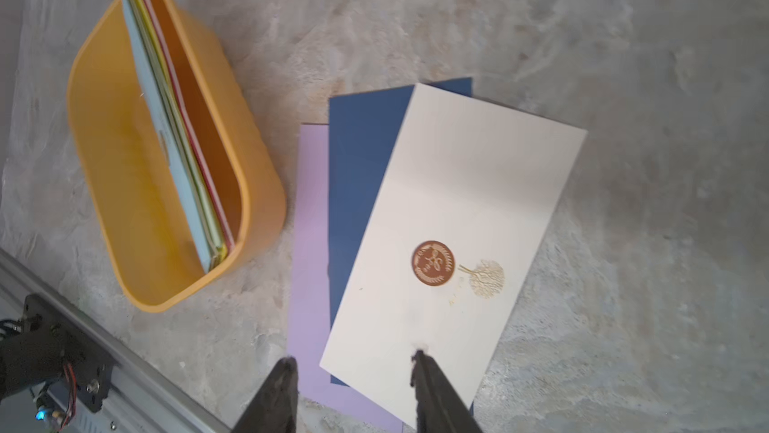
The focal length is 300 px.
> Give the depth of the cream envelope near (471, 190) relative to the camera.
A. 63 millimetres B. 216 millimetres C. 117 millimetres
B
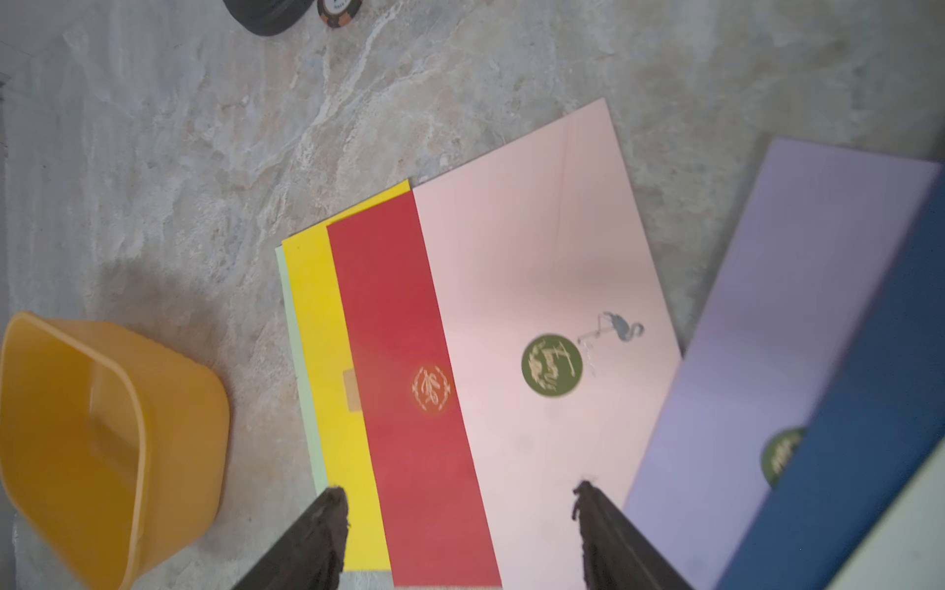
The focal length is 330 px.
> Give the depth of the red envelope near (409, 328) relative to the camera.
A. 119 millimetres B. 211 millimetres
B
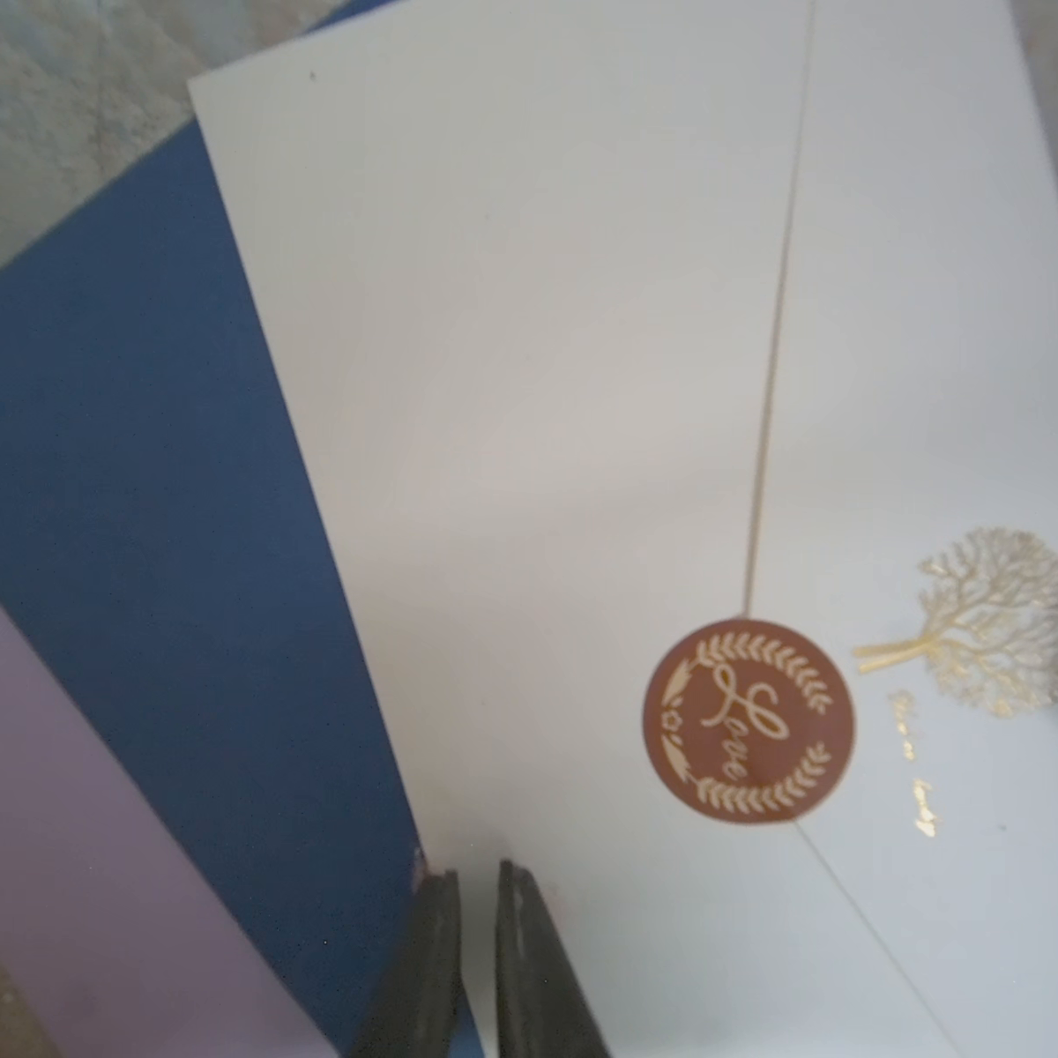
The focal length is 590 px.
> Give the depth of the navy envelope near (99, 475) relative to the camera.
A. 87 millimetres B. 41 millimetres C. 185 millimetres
A
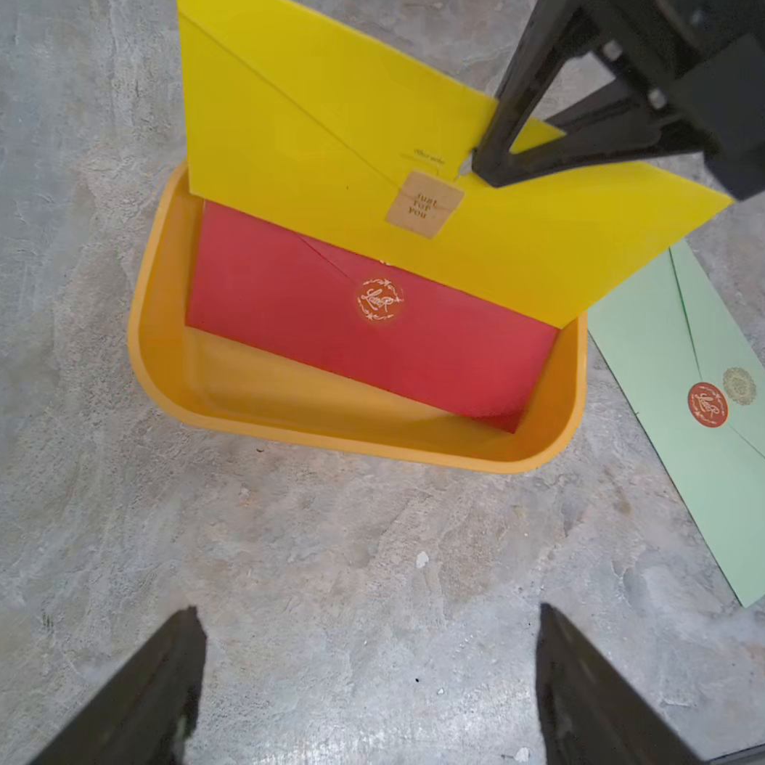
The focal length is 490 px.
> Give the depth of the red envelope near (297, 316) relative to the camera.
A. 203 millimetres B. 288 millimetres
B
